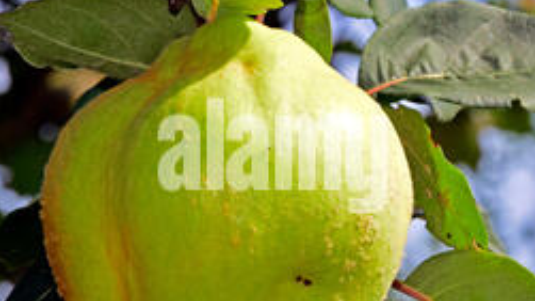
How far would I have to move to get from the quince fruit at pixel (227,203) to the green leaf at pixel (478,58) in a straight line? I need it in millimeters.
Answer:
110
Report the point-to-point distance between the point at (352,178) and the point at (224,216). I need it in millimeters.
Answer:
31
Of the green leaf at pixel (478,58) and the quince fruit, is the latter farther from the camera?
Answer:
No.
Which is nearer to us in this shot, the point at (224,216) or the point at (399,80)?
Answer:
point at (224,216)
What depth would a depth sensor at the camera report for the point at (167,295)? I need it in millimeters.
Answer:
367
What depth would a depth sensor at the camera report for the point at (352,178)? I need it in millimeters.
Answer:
366
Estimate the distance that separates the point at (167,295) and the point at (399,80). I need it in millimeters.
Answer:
105
